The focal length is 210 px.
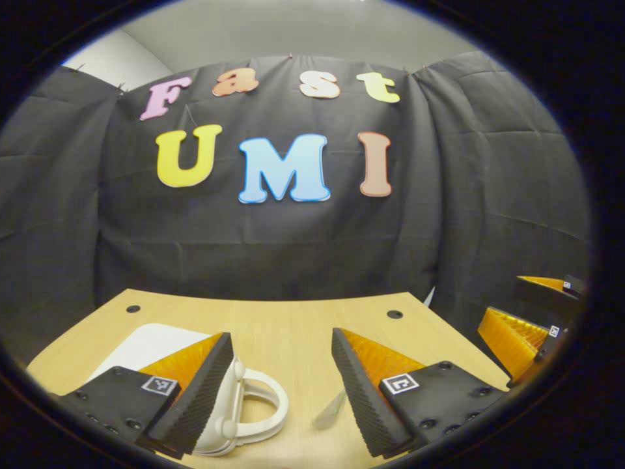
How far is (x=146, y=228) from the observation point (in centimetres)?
66.1

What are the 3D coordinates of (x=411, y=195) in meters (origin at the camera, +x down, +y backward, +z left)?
(-0.178, -0.767, -0.410)

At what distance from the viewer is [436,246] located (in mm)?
730

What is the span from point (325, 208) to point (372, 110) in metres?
0.572

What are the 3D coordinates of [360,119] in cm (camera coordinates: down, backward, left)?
(-55.8, -74.8, -22.7)

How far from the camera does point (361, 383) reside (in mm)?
67

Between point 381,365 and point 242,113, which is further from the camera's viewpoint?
point 242,113

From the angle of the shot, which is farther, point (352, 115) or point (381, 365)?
point (352, 115)

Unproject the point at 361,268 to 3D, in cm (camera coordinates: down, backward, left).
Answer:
(15.2, -79.6, -19.8)

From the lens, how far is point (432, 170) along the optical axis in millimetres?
726

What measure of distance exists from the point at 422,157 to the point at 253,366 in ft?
3.207

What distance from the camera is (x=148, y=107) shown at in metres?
0.553

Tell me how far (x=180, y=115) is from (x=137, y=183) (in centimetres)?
39.3

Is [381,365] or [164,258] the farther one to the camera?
[164,258]

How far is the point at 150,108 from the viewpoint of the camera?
55.5 centimetres

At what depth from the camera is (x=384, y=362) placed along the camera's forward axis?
0.085 m

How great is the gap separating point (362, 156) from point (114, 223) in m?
1.167

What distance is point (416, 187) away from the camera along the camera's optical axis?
2.486ft

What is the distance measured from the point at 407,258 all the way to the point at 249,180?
0.698m

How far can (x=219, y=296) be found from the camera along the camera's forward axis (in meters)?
0.706

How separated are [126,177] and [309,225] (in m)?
0.875
